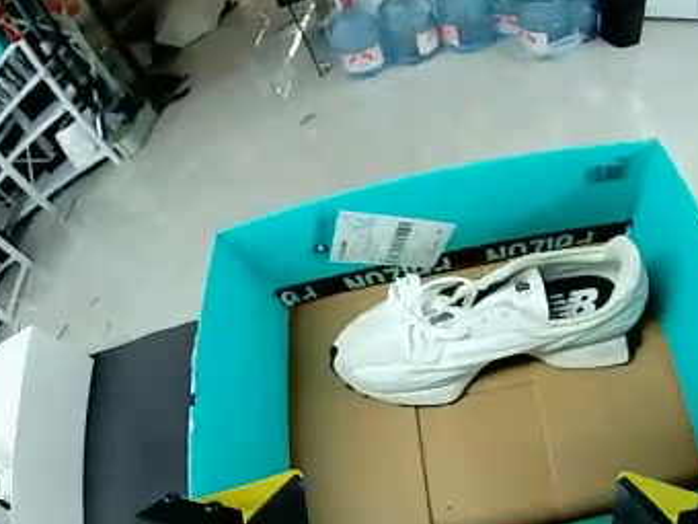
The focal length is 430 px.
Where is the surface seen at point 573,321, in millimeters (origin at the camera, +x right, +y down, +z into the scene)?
(166, 42, 286)

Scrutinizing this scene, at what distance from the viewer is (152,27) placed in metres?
3.950

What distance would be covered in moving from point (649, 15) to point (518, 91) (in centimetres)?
120.5

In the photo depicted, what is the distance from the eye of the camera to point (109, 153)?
2940mm

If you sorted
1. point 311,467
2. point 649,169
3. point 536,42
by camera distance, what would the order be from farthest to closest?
point 536,42, point 311,467, point 649,169

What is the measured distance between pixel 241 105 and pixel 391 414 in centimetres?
260.0

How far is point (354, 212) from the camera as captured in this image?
1.240 ft

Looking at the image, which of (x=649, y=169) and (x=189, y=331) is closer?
(x=649, y=169)

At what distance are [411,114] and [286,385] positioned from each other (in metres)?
1.700

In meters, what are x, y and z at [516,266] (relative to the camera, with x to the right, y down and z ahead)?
(0.133, 0.002, 0.326)

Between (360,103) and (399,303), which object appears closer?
(399,303)

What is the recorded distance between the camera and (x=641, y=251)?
358mm

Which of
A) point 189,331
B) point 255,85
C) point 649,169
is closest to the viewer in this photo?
point 649,169

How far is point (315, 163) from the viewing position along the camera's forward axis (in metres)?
1.941

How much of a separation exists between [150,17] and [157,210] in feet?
10.421

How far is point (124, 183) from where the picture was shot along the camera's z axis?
2.746 metres

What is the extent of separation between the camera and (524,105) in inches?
66.65

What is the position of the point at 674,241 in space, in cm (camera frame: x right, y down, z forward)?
(26.2, -2.6, 28.1)

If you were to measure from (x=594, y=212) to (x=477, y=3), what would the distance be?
1.983 m

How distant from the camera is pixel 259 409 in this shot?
0.384 meters

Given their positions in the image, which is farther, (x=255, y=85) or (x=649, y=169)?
(x=255, y=85)

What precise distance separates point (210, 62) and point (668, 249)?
387.2cm

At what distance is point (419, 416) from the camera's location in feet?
1.259
